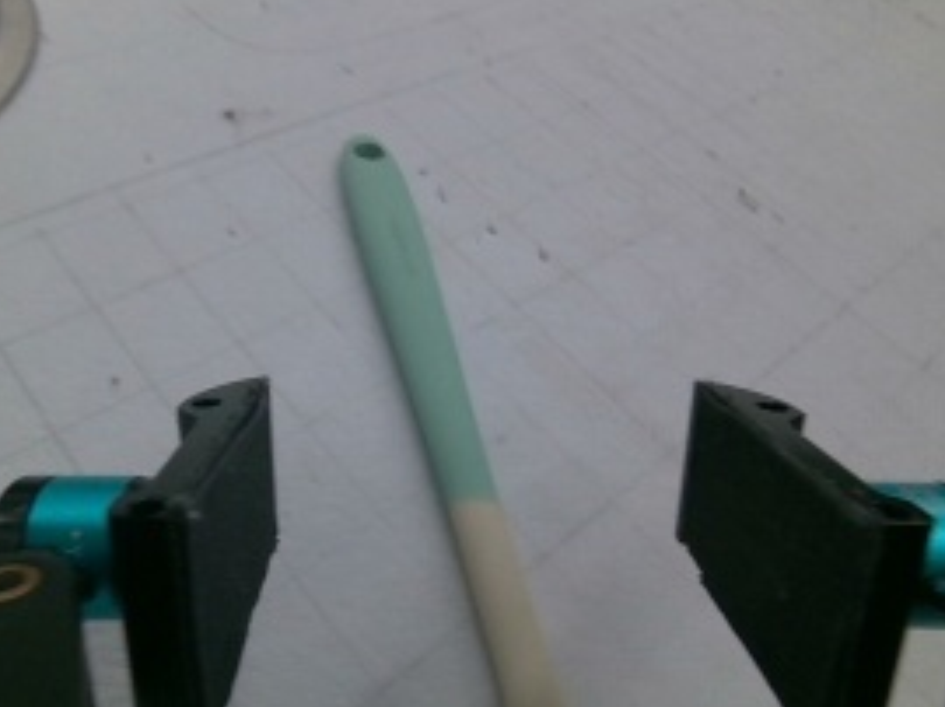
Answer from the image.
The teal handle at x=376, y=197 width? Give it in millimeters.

14 mm.

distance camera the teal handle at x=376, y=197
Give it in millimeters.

186 mm.

